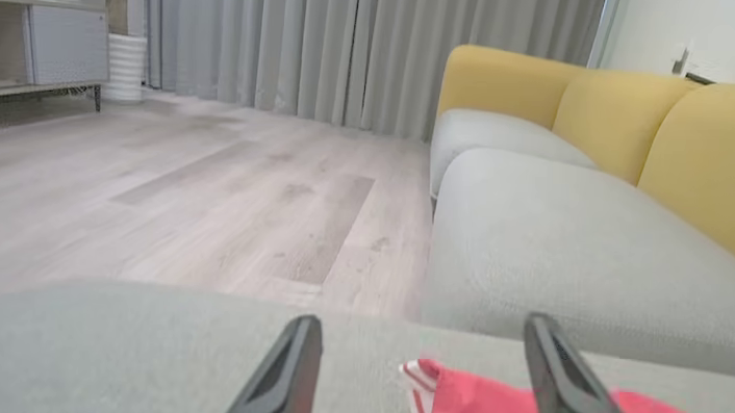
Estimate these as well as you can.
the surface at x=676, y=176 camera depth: 131cm
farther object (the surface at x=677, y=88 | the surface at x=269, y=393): the surface at x=677, y=88
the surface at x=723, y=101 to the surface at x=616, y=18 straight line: 204cm
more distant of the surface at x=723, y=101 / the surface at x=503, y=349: the surface at x=723, y=101
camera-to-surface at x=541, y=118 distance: 267cm
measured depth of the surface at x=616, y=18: 301cm
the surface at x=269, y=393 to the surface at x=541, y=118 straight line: 279cm
